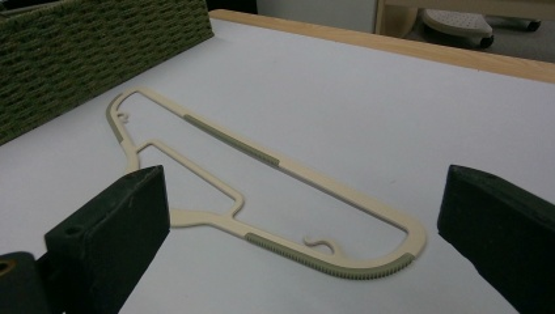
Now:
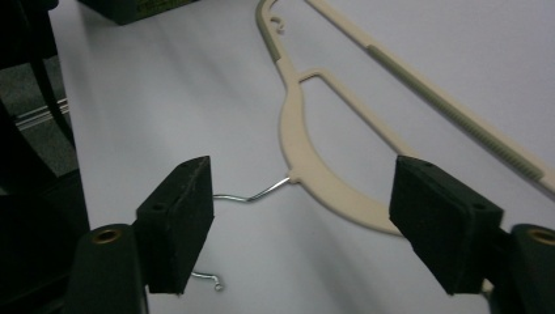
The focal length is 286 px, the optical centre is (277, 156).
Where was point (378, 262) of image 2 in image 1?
[185, 246]
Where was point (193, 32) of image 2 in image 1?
[55, 139]
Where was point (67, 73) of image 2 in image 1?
out of view
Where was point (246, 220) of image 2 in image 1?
hidden
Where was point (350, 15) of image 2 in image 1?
[176, 98]
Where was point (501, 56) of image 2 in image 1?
[270, 100]
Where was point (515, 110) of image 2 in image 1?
[274, 130]
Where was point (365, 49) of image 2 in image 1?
[183, 118]
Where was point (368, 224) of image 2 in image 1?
[178, 226]
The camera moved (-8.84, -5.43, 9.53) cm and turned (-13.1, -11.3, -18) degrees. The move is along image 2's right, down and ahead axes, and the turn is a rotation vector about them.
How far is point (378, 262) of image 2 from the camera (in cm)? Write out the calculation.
Match in image 1: (185, 246)
Lens distortion: small
With the camera's turn undone = (185, 246) rotated by (13.1, 11.3, 18) degrees = (234, 155)
Shift in x = 234 - 378 = -144 px
Pixels from centre = 234 - 277 = -43 px
Depth = (focal length * move right - pixels from centre * move ahead) / shift = (286 * (-8.84) - (-43) * 9.53) / (-144) = (-2528.24 - (-409.79)) / (-144) = -2118.45 / (-144) = 14.7 cm
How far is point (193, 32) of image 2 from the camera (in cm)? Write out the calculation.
Match in image 1: (55, 139)
Lens distortion: small
With the camera's turn undone = (55, 139) rotated by (13.1, 11.3, 18) degrees = (147, 21)
Shift in x = 147 - 193 = -46 px
Pixels from centre = 147 - 277 = -130 px
Depth = (focal length * move right - pixels from centre * move ahead) / shift = (286 * (-8.84) - (-130) * 9.53) / (-46) = (-2528.24 - (-1238.9)) / (-46) = -1289.34 / (-46) = 28.0 cm
